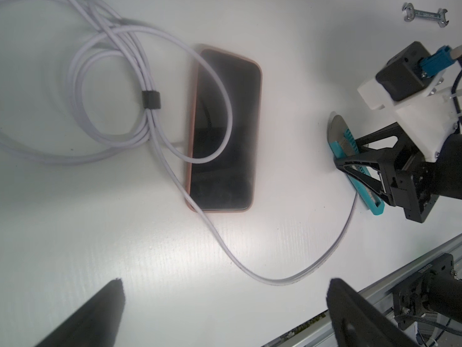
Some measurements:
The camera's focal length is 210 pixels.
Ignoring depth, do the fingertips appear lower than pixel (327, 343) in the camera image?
No.
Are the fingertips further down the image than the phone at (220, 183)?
Yes.
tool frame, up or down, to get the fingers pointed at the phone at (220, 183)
In gripper coordinates, pointing straight at the phone at (220, 183) requires the gripper to move down.
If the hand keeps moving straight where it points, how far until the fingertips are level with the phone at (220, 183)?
Along where the gripper points, the separation between its tips and the phone at (220, 183) is 4.7 in.
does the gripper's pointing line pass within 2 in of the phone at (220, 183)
yes
